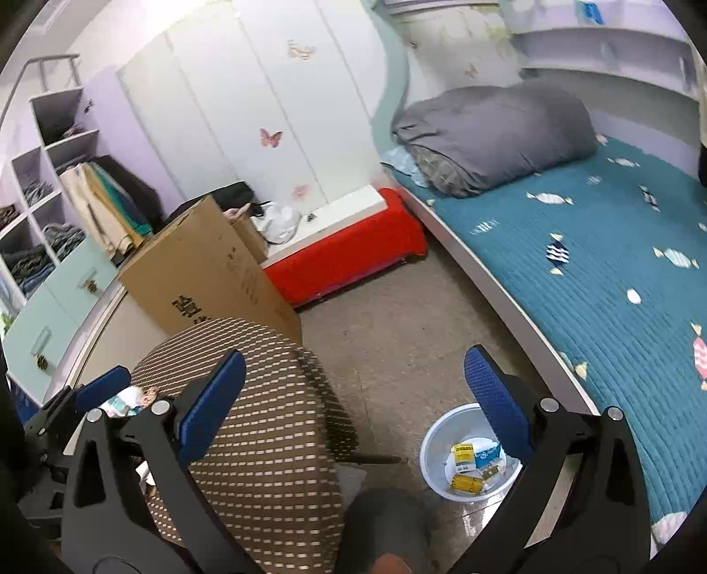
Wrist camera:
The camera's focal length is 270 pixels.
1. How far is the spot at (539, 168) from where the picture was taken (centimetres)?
Roughly 81.6 cm
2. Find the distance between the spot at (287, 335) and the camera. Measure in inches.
Roughly 47.6 in
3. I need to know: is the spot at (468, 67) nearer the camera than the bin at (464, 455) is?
No
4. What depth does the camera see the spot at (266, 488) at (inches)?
Roughly 7.4 in
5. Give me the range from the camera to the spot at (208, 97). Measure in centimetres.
Roughly 102.4 cm
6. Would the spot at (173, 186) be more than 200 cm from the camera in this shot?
No
